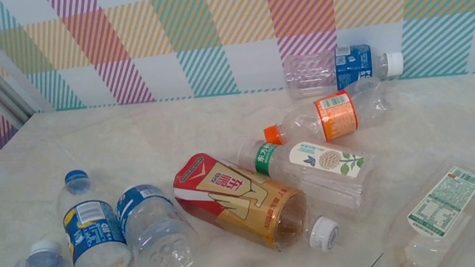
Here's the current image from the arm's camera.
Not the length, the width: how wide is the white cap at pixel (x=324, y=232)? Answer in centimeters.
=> Around 2.3cm
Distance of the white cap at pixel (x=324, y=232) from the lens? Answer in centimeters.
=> Around 29.6cm
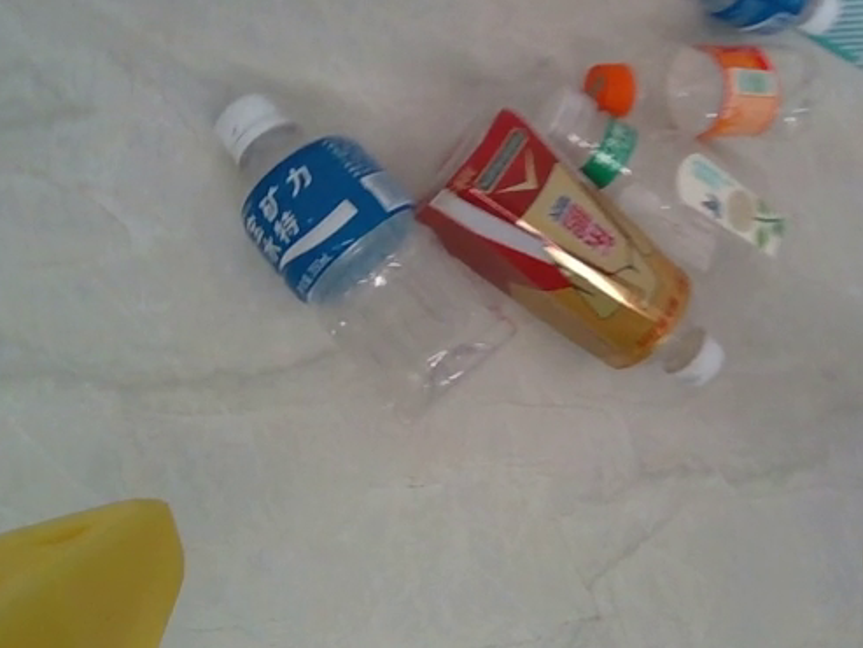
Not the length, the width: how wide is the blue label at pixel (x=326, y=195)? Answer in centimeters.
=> Around 6.1cm
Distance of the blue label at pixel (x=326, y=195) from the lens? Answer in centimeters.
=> Around 28.0cm
